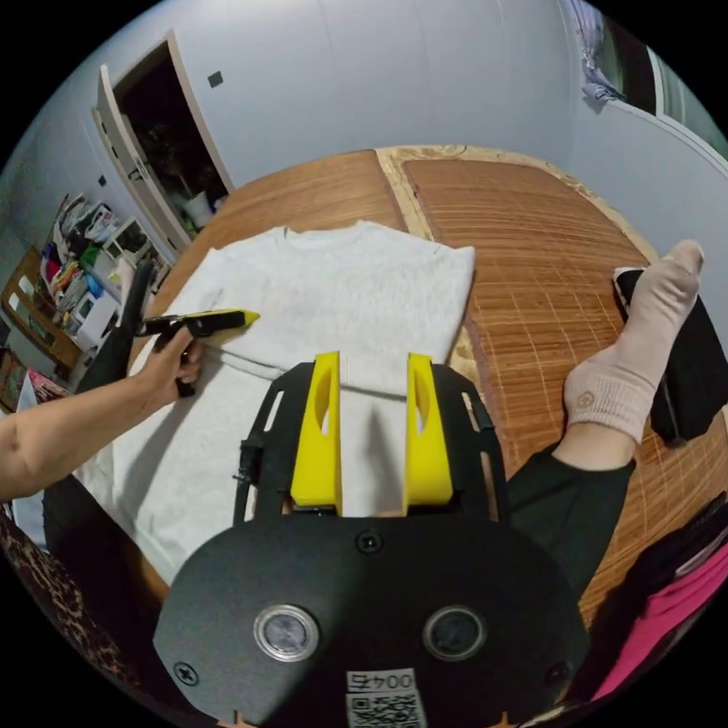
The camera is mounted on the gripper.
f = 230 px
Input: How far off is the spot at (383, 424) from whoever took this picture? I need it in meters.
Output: About 0.284 m from the camera.
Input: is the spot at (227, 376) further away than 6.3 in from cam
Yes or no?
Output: yes
